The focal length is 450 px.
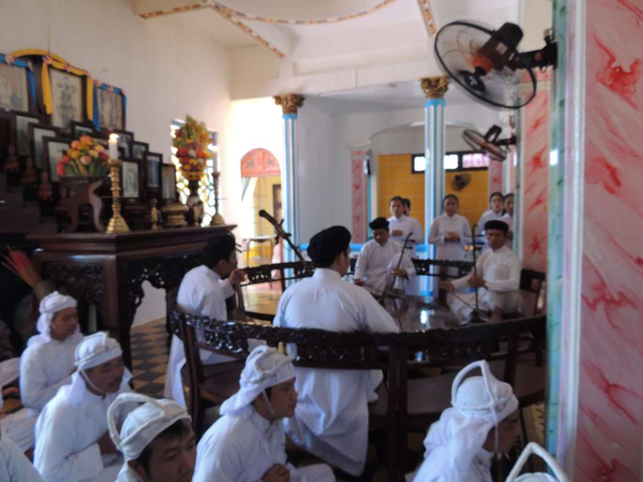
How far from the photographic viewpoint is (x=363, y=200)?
1221 cm

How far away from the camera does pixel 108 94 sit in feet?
21.2

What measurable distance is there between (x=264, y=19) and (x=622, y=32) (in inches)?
259

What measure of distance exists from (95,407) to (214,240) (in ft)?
5.37

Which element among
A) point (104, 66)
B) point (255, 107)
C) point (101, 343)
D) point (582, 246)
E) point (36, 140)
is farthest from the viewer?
point (255, 107)

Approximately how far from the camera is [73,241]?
4.03 m

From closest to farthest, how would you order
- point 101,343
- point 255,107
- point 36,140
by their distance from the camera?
point 101,343 → point 36,140 → point 255,107

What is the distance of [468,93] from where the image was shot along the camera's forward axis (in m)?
3.15

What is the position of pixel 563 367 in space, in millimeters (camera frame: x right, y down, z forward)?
(1138, 595, 2135)

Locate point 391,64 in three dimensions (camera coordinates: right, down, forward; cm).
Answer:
(134, -338, 868)

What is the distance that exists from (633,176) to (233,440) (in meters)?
2.02

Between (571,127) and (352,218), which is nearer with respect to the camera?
(571,127)

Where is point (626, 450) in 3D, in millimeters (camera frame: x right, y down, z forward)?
(1343, 922, 2000)

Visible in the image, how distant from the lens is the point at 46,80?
5430 millimetres

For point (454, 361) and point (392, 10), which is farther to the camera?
point (392, 10)

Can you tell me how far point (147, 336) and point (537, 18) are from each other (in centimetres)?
637

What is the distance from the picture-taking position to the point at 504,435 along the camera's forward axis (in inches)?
72.2

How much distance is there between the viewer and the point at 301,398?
2709 mm

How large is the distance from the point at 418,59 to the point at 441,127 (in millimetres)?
1324

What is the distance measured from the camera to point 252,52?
972 centimetres

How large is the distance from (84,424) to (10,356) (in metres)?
2.55

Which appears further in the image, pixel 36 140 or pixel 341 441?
pixel 36 140

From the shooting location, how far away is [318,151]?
11.0 metres
